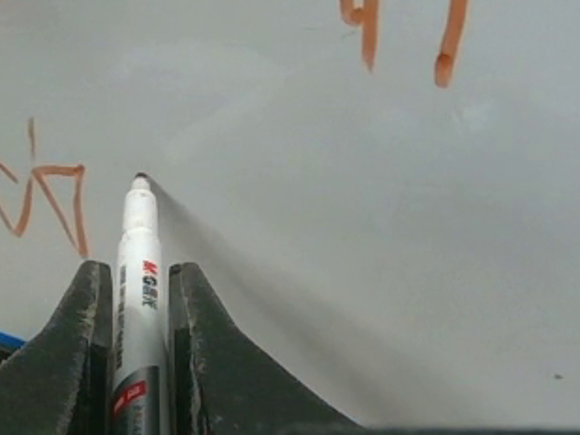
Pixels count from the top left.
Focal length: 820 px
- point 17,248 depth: 24.1 centimetres
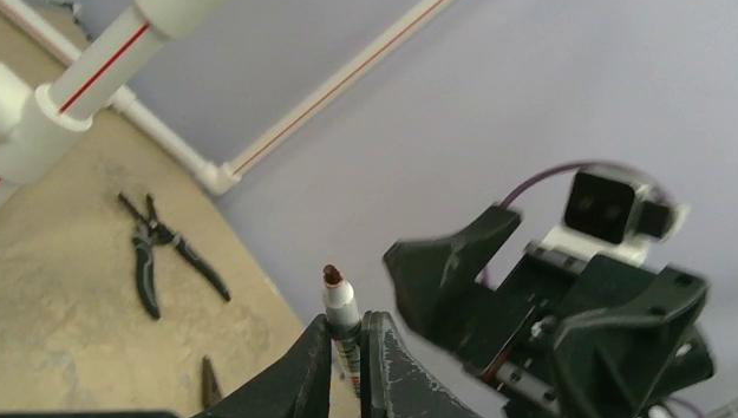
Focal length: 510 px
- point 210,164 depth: 74.2 centimetres
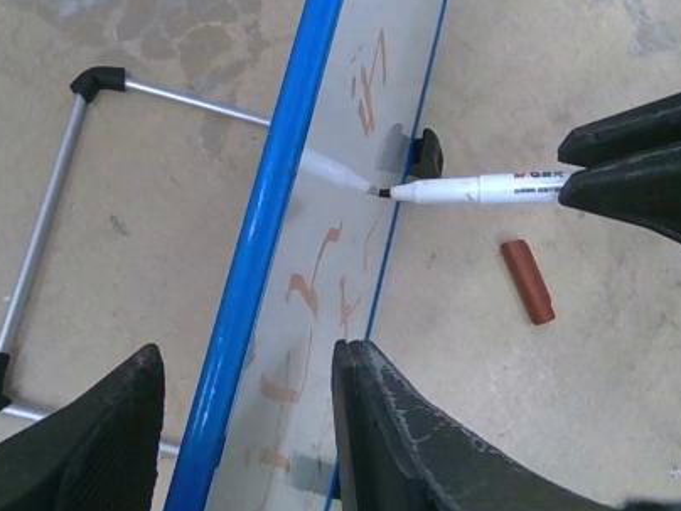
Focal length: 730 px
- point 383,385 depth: 11.7 centimetres
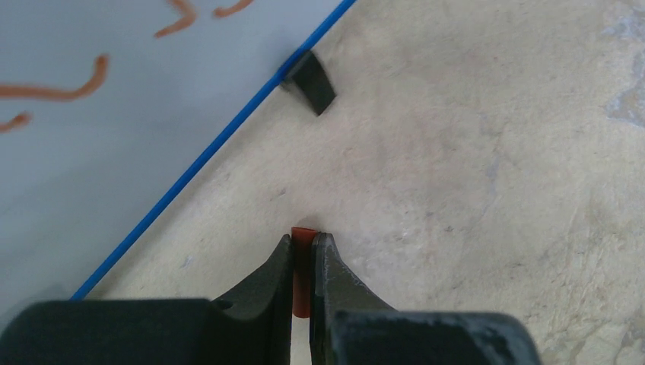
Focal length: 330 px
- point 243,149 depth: 14.7 centimetres
